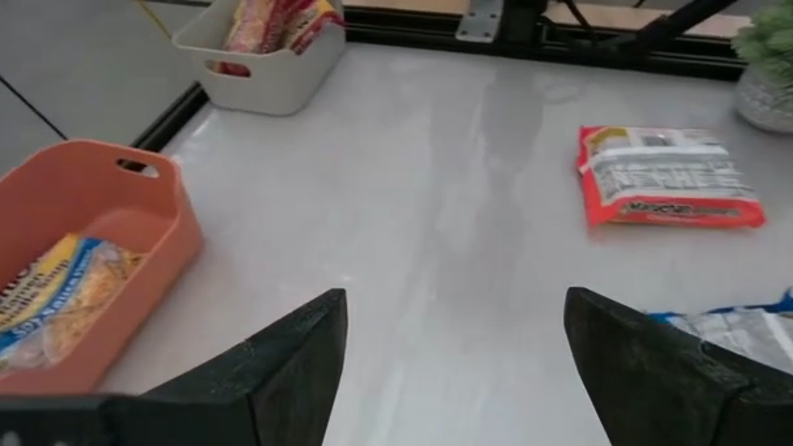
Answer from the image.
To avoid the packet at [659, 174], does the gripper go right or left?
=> left
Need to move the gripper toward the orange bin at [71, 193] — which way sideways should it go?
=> left
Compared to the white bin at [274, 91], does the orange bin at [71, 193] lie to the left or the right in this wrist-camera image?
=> left
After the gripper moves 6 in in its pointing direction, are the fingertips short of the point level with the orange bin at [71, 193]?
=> yes
